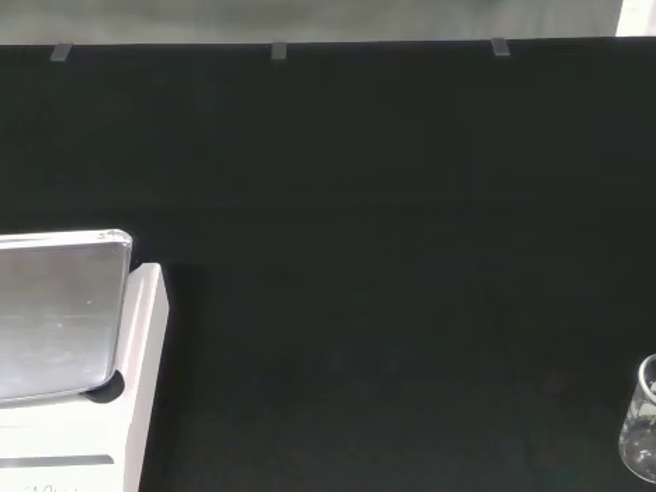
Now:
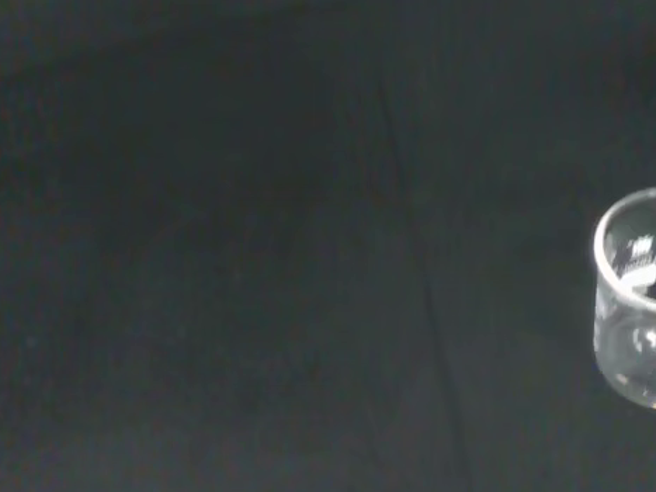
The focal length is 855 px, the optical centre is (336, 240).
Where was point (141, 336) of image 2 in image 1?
[327, 386]
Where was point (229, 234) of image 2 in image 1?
[384, 336]
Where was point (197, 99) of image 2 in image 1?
[358, 248]
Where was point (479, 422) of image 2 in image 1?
[547, 473]
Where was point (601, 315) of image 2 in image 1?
[632, 417]
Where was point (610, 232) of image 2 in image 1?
[645, 369]
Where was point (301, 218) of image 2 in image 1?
[432, 335]
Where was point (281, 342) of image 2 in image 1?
[420, 406]
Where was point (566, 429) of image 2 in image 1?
[599, 485]
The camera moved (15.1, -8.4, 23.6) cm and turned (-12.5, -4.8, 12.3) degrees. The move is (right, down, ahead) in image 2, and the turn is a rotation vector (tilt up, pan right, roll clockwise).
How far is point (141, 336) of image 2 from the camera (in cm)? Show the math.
Same point in image 1: (327, 386)
Lens distortion: small
With the camera's turn undone = (327, 386) rotated by (12.5, 4.8, -12.3) degrees = (409, 190)
Shift in x = 409 - 141 = 268 px
Pixels from centre = 409 - 336 = 73 px
Depth = (focal length · move right - pixels from centre · move ahead) / shift = (855 · 15.1 - 73 · 23.6) / 268 = (12910.5 - 1722.8) / 268 = 11187.7 / 268 = 41.7 cm
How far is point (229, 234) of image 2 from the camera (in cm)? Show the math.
Same point in image 1: (384, 336)
Lens distortion: small
With the camera's turn undone = (384, 336) rotated by (12.5, 4.8, -12.3) degrees = (456, 130)
Shift in x = 456 - 229 = 227 px
Pixels from centre = 456 - 336 = 120 px
Depth = (focal length · move right - pixels from centre · move ahead) / shift = (855 · 15.1 - 120 · 23.6) / 227 = (12910.5 - 2832) / 227 = 10078.5 / 227 = 44.4 cm
